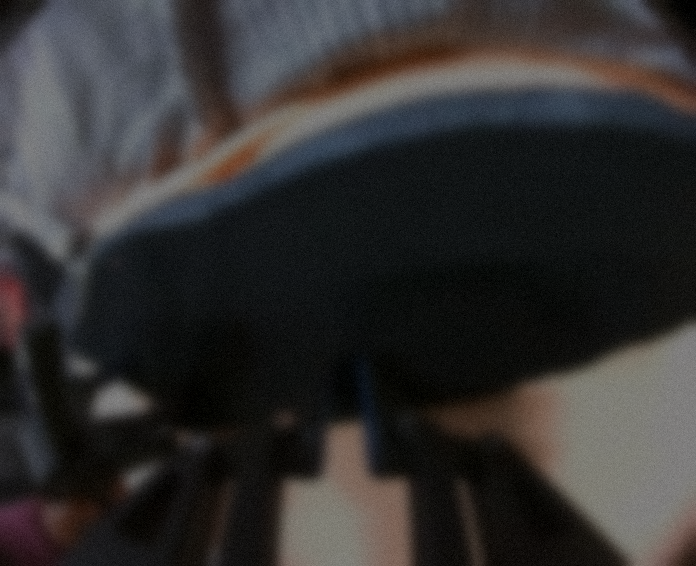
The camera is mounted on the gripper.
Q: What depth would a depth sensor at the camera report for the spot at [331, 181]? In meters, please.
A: 0.163 m
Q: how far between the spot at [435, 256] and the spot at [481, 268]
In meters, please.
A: 0.024 m
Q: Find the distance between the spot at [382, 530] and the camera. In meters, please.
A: 0.117 m
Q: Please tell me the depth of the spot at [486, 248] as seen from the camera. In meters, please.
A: 0.120 m
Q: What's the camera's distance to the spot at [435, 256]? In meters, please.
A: 0.132 m
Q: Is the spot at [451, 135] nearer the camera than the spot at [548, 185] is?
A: no
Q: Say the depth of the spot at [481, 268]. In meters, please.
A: 0.120 m
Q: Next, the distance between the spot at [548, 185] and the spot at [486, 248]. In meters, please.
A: 0.052 m
